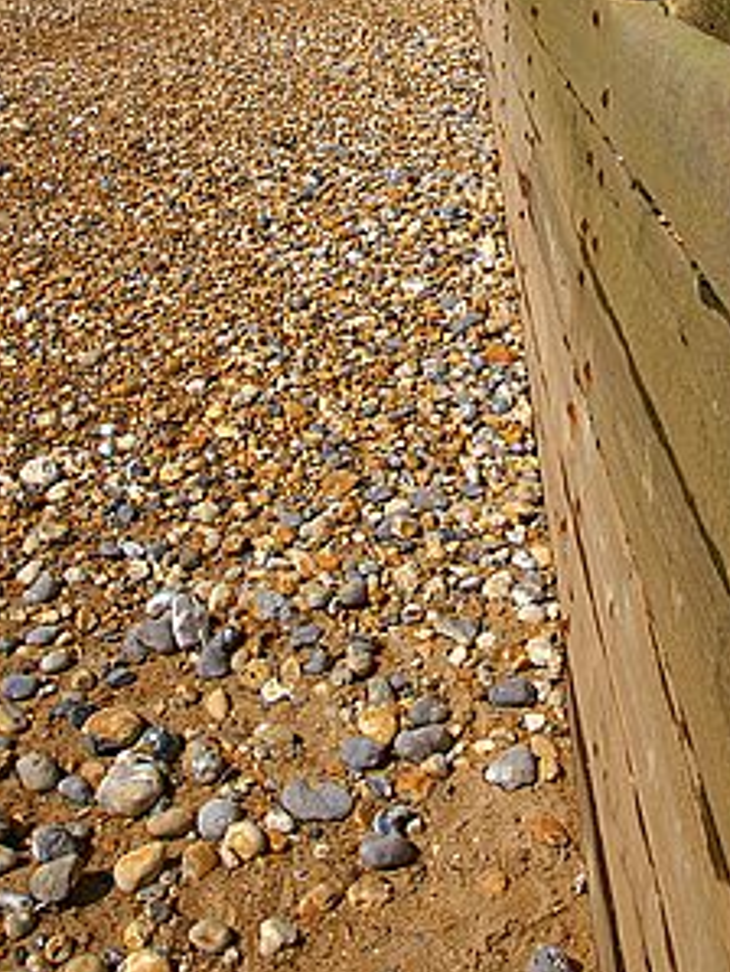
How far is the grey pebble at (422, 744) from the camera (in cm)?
441.4
